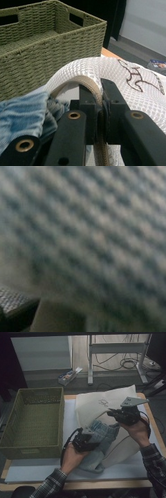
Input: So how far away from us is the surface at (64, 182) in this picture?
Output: Its depth is about 5.7 centimetres.
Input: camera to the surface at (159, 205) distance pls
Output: The depth is 5.6 centimetres.
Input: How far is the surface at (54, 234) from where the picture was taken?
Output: That's 5.8 centimetres.
